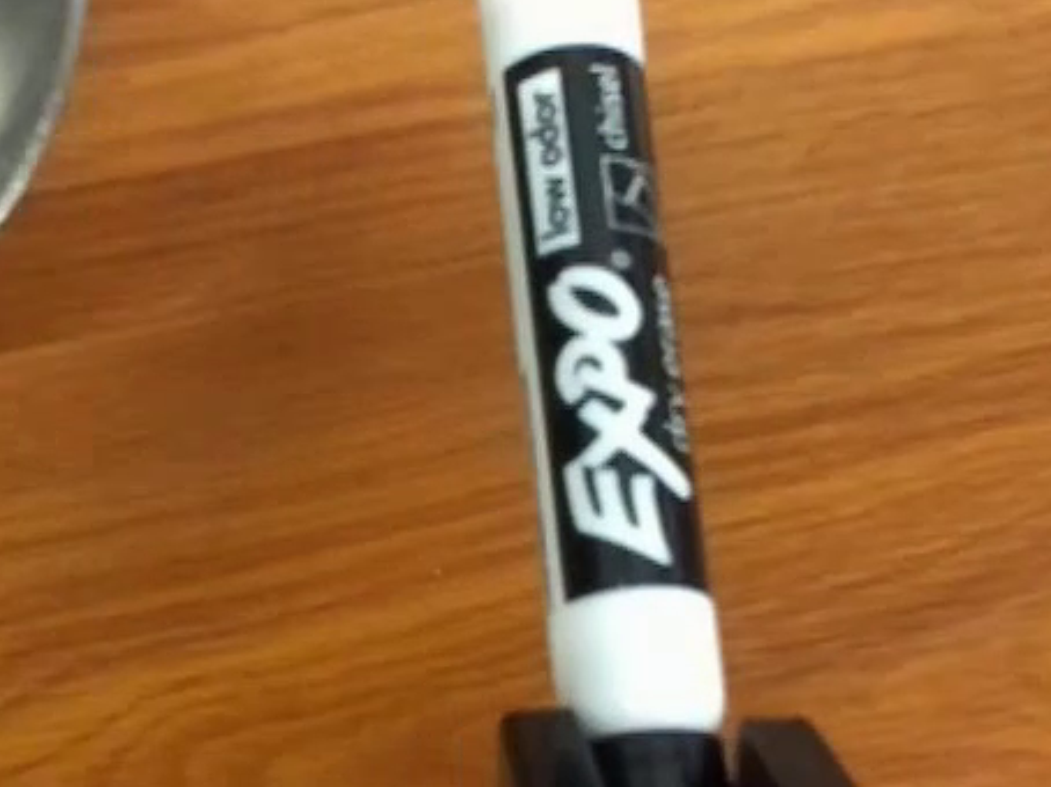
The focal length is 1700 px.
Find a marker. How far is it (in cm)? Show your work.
Pixel: (630, 626)
Opposite edges: (535, 457), (689, 438)
Span in pixels = √((689 - 535)² + (457 - 438)²) = 155 px
Physical span ≈ 1.6 cm
Distance = focal length × physical span / span in pixels = 1700 × 1.6 / 155 = 17.5 cm
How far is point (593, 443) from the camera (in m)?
0.173
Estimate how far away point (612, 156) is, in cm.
18.1
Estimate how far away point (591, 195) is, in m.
0.180
